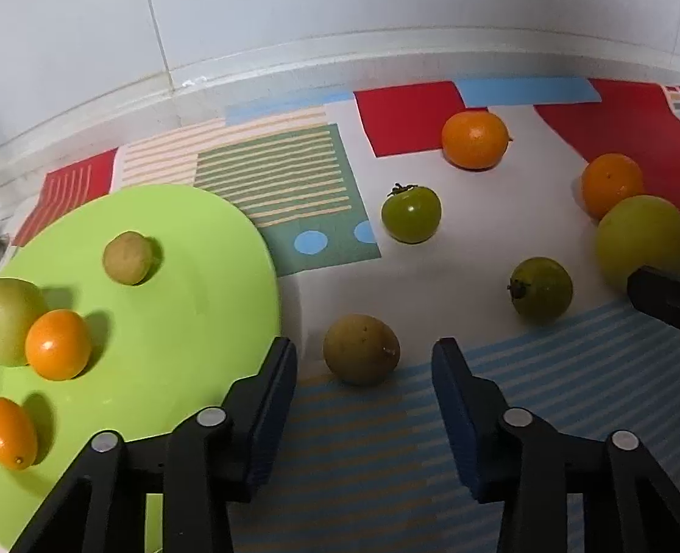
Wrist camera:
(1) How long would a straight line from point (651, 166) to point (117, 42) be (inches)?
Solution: 17.5 in
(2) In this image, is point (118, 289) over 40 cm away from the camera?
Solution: no
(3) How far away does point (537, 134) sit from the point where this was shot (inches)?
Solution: 9.7 in
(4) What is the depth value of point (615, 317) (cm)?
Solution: 14.2 cm
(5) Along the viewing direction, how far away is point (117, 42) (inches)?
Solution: 8.7 in
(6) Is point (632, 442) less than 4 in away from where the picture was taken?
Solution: yes
